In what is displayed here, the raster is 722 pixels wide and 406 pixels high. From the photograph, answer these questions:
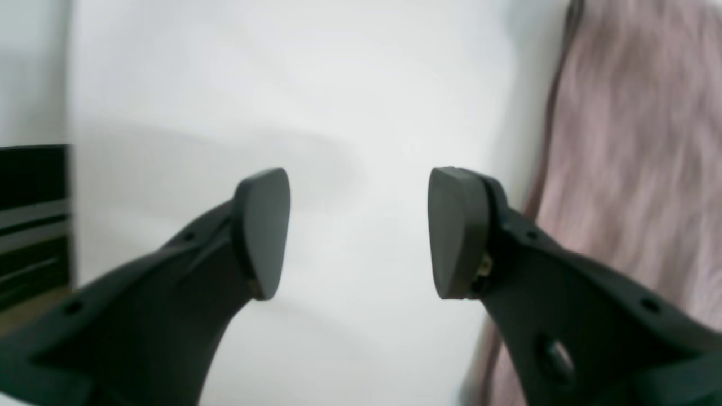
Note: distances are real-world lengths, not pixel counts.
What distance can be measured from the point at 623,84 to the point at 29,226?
1.190m

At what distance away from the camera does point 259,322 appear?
0.196 meters

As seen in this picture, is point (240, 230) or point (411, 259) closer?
point (240, 230)

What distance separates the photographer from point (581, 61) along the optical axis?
0.134 metres

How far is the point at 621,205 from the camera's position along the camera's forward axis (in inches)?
5.40

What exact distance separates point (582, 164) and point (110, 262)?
292 millimetres

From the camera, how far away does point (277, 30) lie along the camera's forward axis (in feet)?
0.541

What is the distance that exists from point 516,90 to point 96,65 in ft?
0.802

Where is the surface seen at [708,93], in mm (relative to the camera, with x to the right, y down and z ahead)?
(142, -47, 124)

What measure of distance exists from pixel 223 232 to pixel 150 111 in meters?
0.157

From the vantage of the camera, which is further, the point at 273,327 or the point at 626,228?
the point at 273,327

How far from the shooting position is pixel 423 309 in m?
0.170

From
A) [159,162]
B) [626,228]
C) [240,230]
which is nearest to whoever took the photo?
[240,230]

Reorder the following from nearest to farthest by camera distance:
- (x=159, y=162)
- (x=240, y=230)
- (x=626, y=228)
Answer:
(x=240, y=230)
(x=626, y=228)
(x=159, y=162)

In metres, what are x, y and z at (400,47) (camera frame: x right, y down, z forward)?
(0.016, -0.079, 0.152)

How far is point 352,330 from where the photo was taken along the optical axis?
18.2 cm

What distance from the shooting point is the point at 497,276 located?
82mm

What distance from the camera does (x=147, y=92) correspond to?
0.185m

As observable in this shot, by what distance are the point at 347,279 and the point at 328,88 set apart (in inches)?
4.21

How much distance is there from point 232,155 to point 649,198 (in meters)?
0.212

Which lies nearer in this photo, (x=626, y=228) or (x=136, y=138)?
(x=626, y=228)

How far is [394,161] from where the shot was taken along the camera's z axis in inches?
6.34

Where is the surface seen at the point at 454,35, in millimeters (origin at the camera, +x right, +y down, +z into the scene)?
(42, -81, 145)
